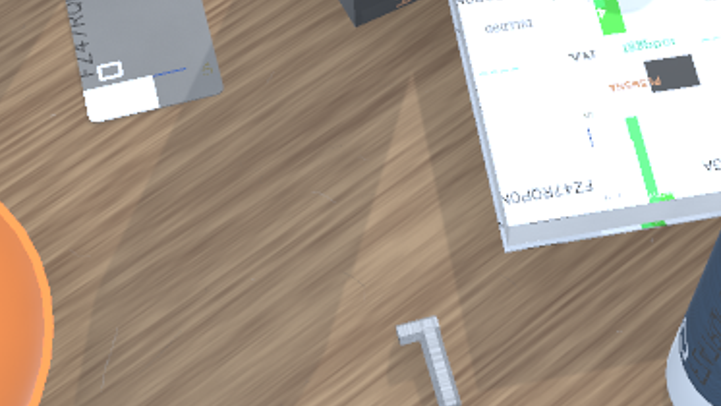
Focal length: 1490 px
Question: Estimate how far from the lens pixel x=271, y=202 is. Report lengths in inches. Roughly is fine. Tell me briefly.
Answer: Close to 23 in.

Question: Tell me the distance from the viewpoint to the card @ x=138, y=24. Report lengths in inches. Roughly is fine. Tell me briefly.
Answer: About 24 in from the camera.

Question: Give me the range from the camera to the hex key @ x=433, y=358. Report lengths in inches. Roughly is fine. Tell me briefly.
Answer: It's about 21 in away.

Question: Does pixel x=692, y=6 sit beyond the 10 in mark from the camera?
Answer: Yes

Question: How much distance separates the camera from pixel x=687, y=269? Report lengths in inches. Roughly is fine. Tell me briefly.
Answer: 22 in, roughly.

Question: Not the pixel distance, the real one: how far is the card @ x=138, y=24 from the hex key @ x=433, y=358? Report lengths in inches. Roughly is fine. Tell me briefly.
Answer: Estimated: 8 in.

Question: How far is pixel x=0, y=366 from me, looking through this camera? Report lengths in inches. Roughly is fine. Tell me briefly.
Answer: It's about 21 in away.

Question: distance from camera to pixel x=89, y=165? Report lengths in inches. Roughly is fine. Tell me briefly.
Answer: Its depth is about 23 in.

